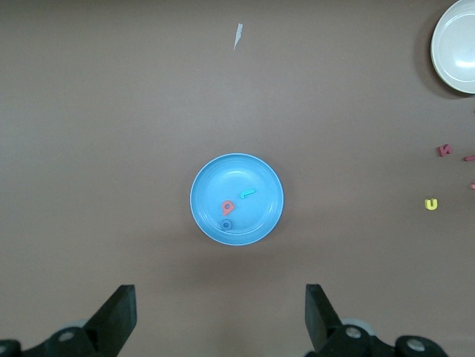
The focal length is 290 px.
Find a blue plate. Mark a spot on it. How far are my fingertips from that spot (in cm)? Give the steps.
Where the fingertips would meet: at (221, 290), depth ≈ 16.4 cm
Blue plate: at (236, 196), depth ≈ 62.6 cm
Forward = object depth − fingertip depth = 62.6 − 16.4 = 46.2 cm
Right of the fingertips ≈ 0.3 cm
Down from the fingertips ≈ -3.0 cm
Straight-line distance = √(forward² + right² + down²) = √(46.2² + 0.3² + (-3.0)²) = 46.3 cm
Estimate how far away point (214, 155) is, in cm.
62.3
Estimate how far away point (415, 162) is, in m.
0.636
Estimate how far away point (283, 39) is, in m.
0.604
